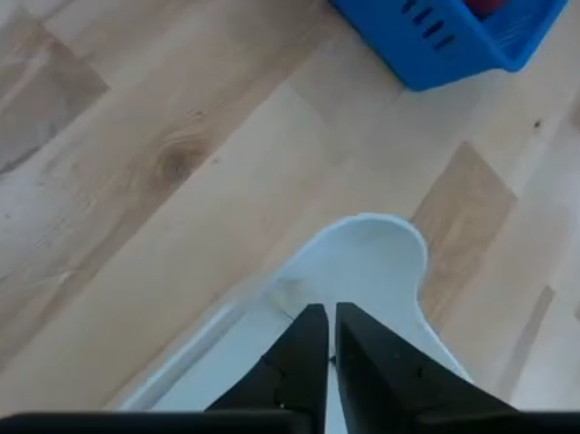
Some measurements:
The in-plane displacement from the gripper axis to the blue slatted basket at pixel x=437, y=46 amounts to 5.0 cm right and 7.2 cm up.
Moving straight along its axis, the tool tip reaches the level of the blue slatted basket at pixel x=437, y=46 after 10.6 cm.
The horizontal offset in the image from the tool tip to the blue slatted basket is 5.0 cm right.
